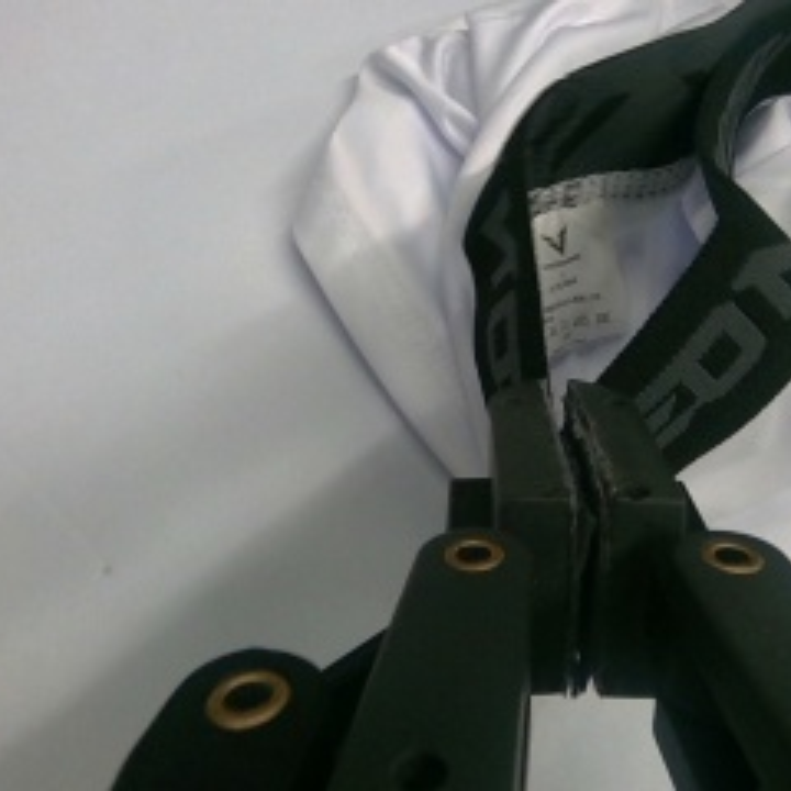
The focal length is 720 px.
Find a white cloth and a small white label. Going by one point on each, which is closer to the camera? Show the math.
White cloth: pixel (449, 90), depth ≈ 21.4 cm
Small white label: pixel (578, 268), depth ≈ 16.8 cm
Comparison: 16.8 < 21.4
Closer to the camera: small white label
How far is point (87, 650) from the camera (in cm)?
11.9
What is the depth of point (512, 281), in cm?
12.0
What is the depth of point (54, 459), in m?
0.136
